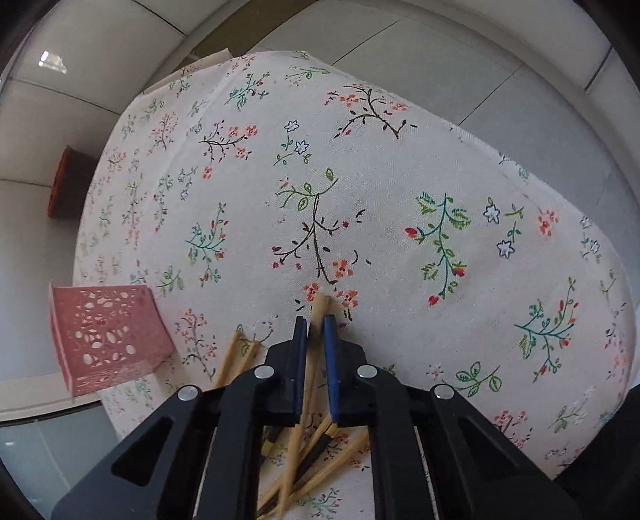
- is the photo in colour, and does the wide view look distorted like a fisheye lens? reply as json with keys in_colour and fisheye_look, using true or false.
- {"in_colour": true, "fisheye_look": true}
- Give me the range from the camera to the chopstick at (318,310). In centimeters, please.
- 12.5 cm
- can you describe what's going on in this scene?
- a dark two-jawed gripper is reaching over a table covered with a white cloth printed with small flowers and leaves. several thin wooden sticks are near the jaws, with one between the tips, and a perforated basket sits off to the left. pale floor tiles show around the table.
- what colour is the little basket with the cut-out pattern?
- pink
